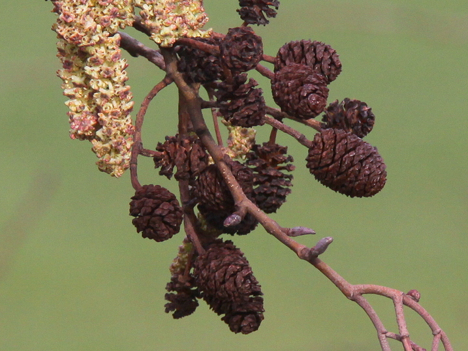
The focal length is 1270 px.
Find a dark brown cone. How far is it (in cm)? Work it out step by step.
Pixel: (230, 286)
Edges: (209, 245), (252, 331)
Size in pixels = √((252 − 209)² + (331 − 245)²) = 96 px
Physical size ≈ 1.7 cm
Distance = focal length × physical size / size in pixels = 1270 × 1.7 / 96 = 22.5 cm
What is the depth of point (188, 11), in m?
0.242
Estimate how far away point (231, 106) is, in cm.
23.1
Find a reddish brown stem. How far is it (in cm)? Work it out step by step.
Pixel: (140, 128)
Edges: (132, 186), (164, 76)
Size in pixels = √((164 − 132)² + (186 − 76)²) = 115 px
Physical size ≈ 2.2 cm
Distance = focal length × physical size / size in pixels = 1270 × 2.2 / 115 = 24.3 cm
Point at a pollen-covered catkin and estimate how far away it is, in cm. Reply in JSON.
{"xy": [87, 22], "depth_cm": 23.5}
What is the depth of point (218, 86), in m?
0.235
